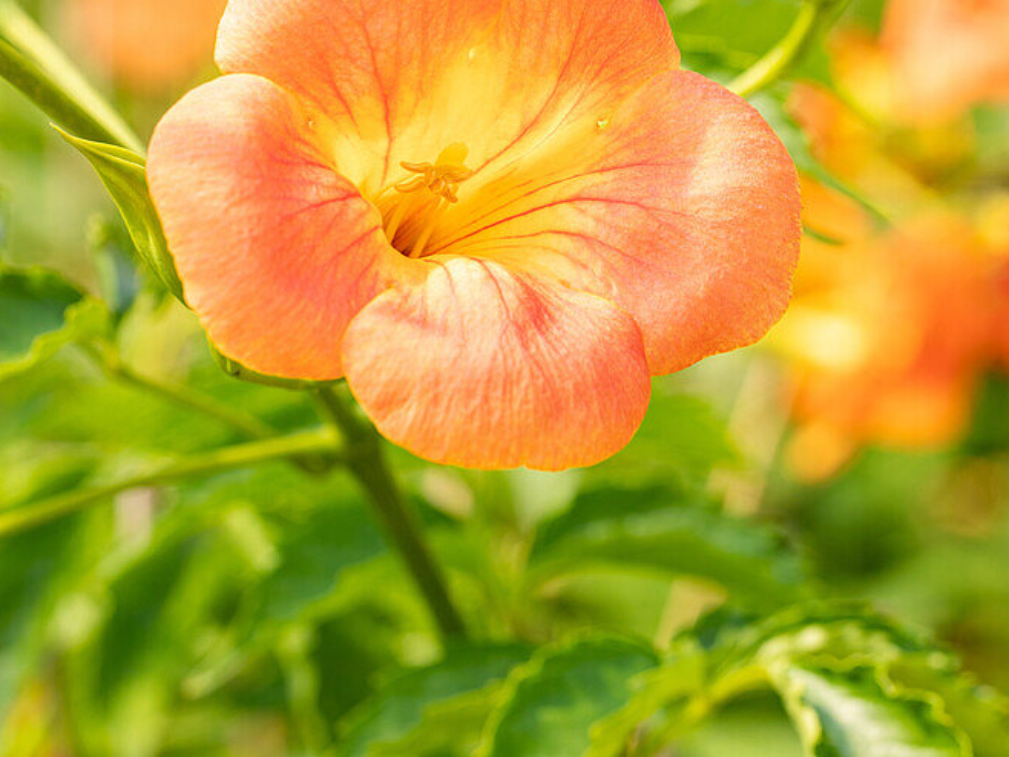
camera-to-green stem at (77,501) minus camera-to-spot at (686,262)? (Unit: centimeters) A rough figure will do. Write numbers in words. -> four centimetres
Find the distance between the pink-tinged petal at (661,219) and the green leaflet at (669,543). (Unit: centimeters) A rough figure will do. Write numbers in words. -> seven centimetres
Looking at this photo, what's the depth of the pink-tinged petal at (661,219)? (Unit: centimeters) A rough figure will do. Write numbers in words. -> twenty-one centimetres
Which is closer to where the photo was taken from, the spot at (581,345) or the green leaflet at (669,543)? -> the spot at (581,345)
